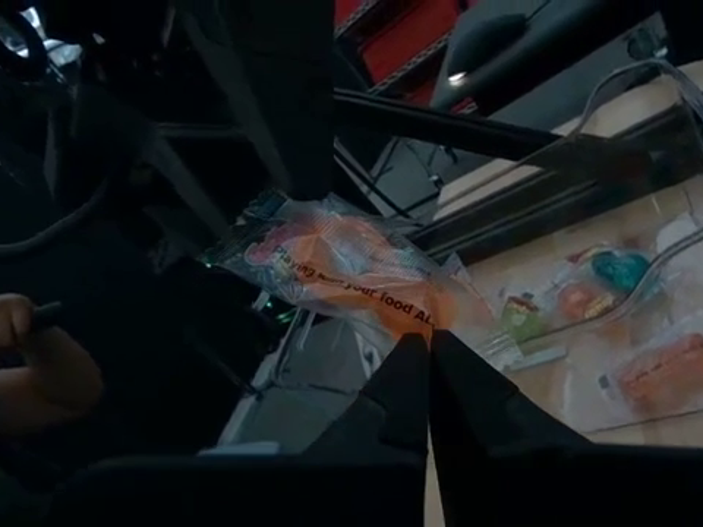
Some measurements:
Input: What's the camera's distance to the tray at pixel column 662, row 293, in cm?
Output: 26.1 centimetres.
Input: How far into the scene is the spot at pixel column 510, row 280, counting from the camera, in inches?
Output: 14.8 inches.
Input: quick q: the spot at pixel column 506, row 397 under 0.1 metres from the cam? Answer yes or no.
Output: Yes.
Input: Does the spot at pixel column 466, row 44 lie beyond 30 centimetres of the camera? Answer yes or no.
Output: Yes.
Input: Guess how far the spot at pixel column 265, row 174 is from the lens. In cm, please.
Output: 15.1 centimetres.
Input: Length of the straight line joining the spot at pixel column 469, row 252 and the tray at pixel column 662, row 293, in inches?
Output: 7.2 inches.
